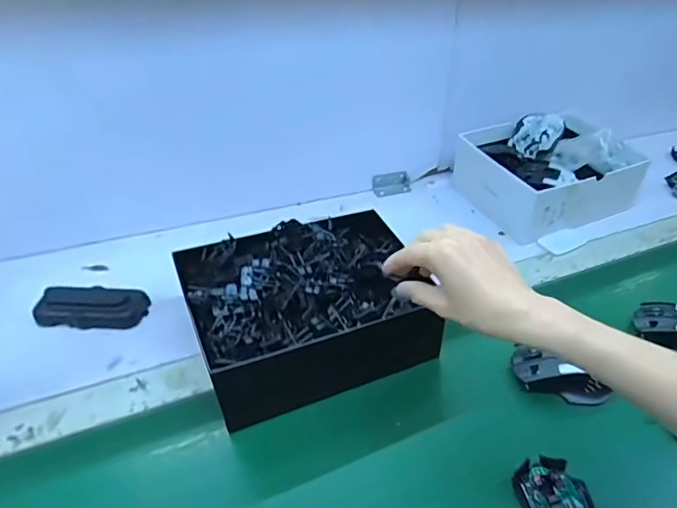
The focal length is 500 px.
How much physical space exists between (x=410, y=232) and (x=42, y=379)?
0.494 meters

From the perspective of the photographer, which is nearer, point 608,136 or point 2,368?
point 2,368

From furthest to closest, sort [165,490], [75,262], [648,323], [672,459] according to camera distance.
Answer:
[165,490]
[75,262]
[648,323]
[672,459]

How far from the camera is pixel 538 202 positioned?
64.5 cm

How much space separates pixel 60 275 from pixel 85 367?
160 millimetres

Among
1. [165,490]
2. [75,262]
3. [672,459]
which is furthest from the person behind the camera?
[165,490]

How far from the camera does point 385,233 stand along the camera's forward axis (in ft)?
1.899

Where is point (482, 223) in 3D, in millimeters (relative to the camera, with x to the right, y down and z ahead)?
(226, -44, 754)

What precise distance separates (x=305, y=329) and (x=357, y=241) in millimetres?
137

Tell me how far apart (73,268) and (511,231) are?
22.33 inches

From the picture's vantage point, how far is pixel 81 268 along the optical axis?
0.672 meters

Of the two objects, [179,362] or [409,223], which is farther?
[409,223]

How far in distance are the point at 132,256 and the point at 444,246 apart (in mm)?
466

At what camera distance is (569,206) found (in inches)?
27.15

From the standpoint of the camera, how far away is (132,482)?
73.6 cm

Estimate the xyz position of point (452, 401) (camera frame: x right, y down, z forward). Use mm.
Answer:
(119, 153, 489)

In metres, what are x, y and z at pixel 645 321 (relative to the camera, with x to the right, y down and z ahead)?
(0.368, 0.080, 0.538)

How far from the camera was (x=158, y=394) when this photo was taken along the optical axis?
20.22 inches

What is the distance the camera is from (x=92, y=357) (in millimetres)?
556

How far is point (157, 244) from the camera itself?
70.3 centimetres

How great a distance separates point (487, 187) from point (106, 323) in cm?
51.5

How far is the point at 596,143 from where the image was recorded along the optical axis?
28.80 inches

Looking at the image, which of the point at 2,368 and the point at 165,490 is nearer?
the point at 2,368
